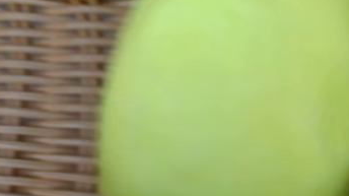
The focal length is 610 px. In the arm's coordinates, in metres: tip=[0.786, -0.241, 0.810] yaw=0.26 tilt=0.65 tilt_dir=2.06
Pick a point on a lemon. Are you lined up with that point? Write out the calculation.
Lemon: at (240, 99)
Going straight down, the gripper lands at: (141, 188)
Gap right in the image ≈ 0.020 m
Gap up in the image ≈ 0.016 m
Image right, in the arm's axes = (cos(yaw), sin(yaw)) = (cos(0.26), sin(0.26)) = (0.966, 0.257)
Image up, in the arm's axes = (-sin(yaw), cos(yaw)) = (-0.257, 0.966)
Move = gap right × image right + gap up × image up = 0.020 × (0.966, 0.257) + 0.016 × (-0.257, 0.966) = (0.015, 0.021) m
New position = tip + move = (0.786, -0.241) + (0.015, 0.021) = (0.801, -0.220) m
Length of the move = √(0.015² + 0.021²) = 0.026 m
Lined up (within 0.02 m)? 0.026 ≥ 0.02, so no
